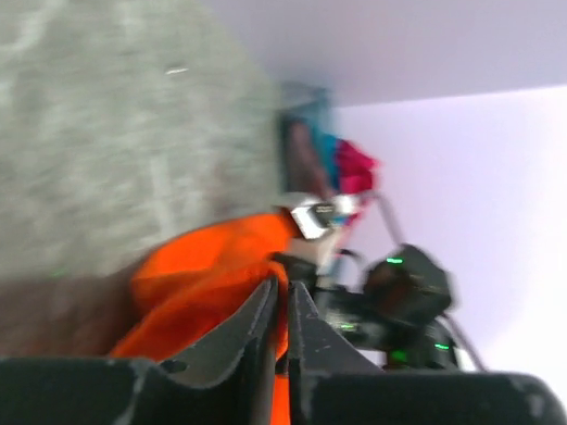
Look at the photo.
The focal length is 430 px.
Q1. Give the straight-line distance between the orange cloth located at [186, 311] and the tool tip.
A1. approx 6.6 cm

